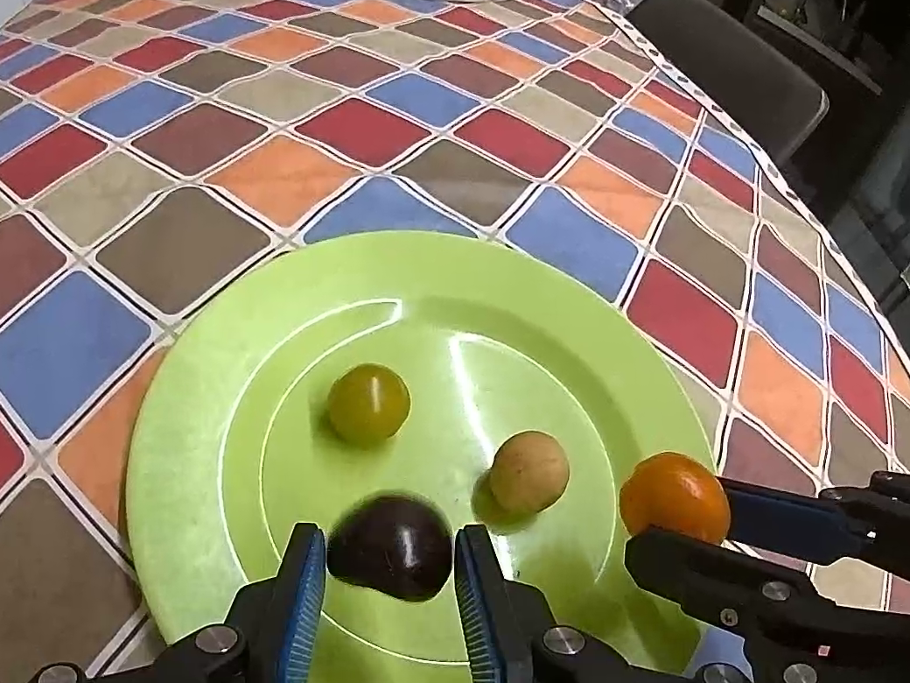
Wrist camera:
How much jaw opening does the small yellow fruit at (x=528, y=474) require?
[A] 1.1 cm
[B] 1.8 cm
[C] 2.9 cm
C
Would you say the small yellow fruit at (x=528, y=474) or the green plate is farther from the camera?
[A] the small yellow fruit
[B] the green plate
B
What distance is there between the green plate at (x=500, y=348) and the dark purple fruit at (x=393, y=545)?
[A] 19.7 cm
[B] 13.6 cm
[C] 28.6 cm
B
